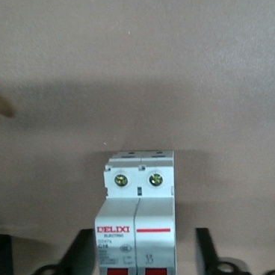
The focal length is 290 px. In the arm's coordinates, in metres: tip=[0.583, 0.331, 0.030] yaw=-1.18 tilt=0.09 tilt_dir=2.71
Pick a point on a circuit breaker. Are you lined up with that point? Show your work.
Circuit breaker: pixel (138, 229)
Going straight down, the gripper lands at: (144, 241)
Error right in the picture ≈ 0.001 m
Error up in the picture ≈ 0.024 m
Picture right, in the arm's axes = (cos(yaw), sin(yaw)) = (cos(-1.18), sin(-1.18)) = (0.381, -0.925)
Picture up, in the arm's axes = (-sin(yaw), cos(yaw)) = (0.925, 0.381)
Move = error right * picture right + error up * picture up = 0.001 * (0.381, -0.925) + 0.024 * (0.925, 0.381) = (0.023, 0.008) m
Target = tip + move = (0.583, 0.331) + (0.023, 0.008) = (0.606, 0.339) m
Distance to move = sqrt(0.023^2 + 0.008^2) = 0.024 m
Lined up (within 0.02 m)? 0.024 >= 0.02, so no
